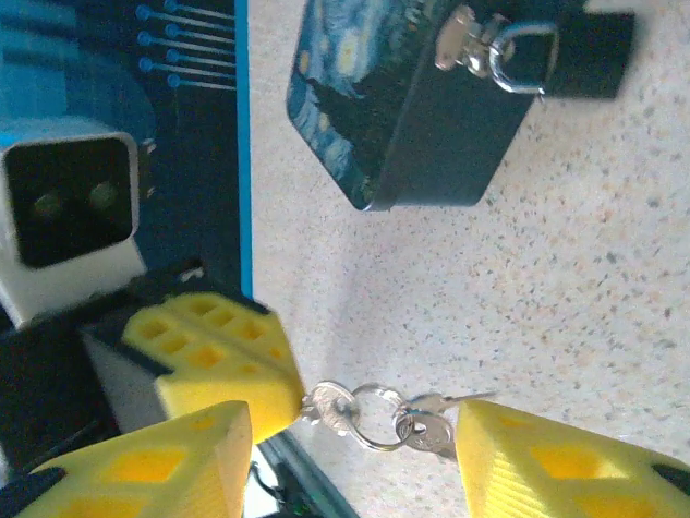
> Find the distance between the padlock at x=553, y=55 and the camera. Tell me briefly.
About 17 centimeters.
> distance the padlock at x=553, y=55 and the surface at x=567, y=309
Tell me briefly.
Straight line: 11 centimeters.
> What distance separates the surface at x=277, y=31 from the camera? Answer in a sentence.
That's 51 centimeters.
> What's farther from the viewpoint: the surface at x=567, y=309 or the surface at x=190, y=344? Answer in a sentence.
That's the surface at x=567, y=309.
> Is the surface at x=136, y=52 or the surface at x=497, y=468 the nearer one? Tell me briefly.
the surface at x=497, y=468
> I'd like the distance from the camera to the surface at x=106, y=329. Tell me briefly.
Close to 14 centimeters.
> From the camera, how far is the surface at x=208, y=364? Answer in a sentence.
I'd estimate 13 centimeters.
